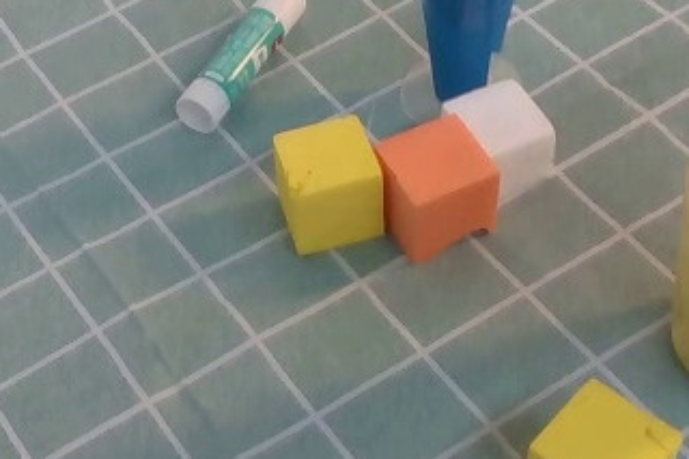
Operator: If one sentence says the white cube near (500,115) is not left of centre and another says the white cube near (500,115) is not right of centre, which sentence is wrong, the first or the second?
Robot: the second
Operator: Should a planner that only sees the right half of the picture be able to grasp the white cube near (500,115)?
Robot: yes
